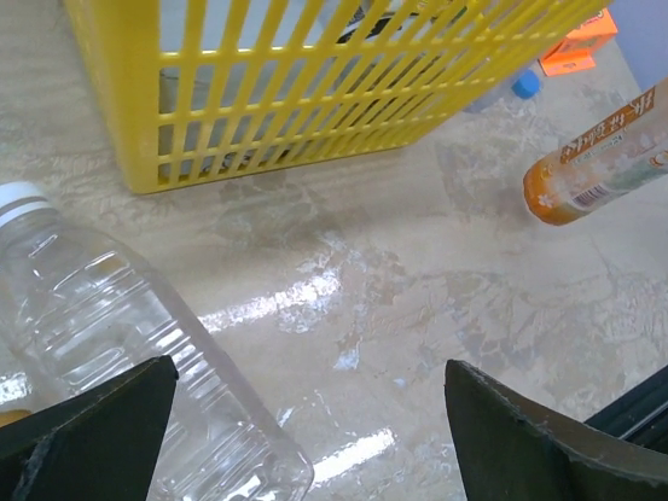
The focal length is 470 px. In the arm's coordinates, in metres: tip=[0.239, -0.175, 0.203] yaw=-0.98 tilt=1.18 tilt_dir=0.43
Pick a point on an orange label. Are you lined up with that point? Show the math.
Orange label: pixel (642, 105)
Going straight down, the gripper lands at: (238, 401)
Offset right in the picture ~ 0.259 m
Offset up in the picture ~ 0.209 m
Picture right, in the arm's axes = (cos(yaw), sin(yaw)) = (cos(-0.98), sin(-0.98)) = (0.557, -0.830)
Picture up, in the arm's axes = (-sin(yaw), cos(yaw)) = (0.830, 0.557)
Move = offset right * picture right + offset up * picture up = 0.259 * (0.557, -0.830) + 0.209 * (0.830, 0.557) = (0.318, -0.099) m
Goal = tip + move = (0.239, -0.175) + (0.318, -0.099) = (0.557, -0.274) m
Length of the move = sqrt(0.318**2 + (-0.099)**2) = 0.333 m
Lined up (within 0.02 m)? 0.333 >= 0.02, so no
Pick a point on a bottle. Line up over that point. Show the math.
Bottle: pixel (82, 310)
Going straight down, the gripper lands at: (238, 401)
Offset right in the picture ~ -0.080 m
Offset up in the picture ~ 0.042 m
Picture right, in the arm's axes = (cos(yaw), sin(yaw)) = (cos(-0.98), sin(-0.98)) = (0.557, -0.830)
Picture up, in the arm's axes = (-sin(yaw), cos(yaw)) = (0.830, 0.557)
Move = offset right * picture right + offset up * picture up = -0.080 * (0.557, -0.830) + 0.042 * (0.830, 0.557) = (-0.010, 0.090) m
Goal = tip + move = (0.239, -0.175) + (-0.010, 0.090) = (0.229, -0.085) m
Length of the move = sqrt((-0.010)**2 + 0.090**2) = 0.091 m
Lined up already (within 0.02 m)? 0.091 >= 0.02, so no
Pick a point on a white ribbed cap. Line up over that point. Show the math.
White ribbed cap: pixel (5, 202)
Going straight down, the gripper lands at: (238, 401)
Offset right in the picture ~ -0.127 m
Offset up in the picture ~ 0.100 m
Picture right, in the arm's axes = (cos(yaw), sin(yaw)) = (cos(-0.98), sin(-0.98)) = (0.557, -0.830)
Picture up, in the arm's axes = (-sin(yaw), cos(yaw)) = (0.830, 0.557)
Move = offset right * picture right + offset up * picture up = -0.127 * (0.557, -0.830) + 0.100 * (0.830, 0.557) = (0.012, 0.161) m
Goal = tip + move = (0.239, -0.175) + (0.012, 0.161) = (0.251, -0.014) m
Length of the move = sqrt(0.012**2 + 0.161**2) = 0.161 m
Lined up already (within 0.02 m)? 0.161 >= 0.02, so no
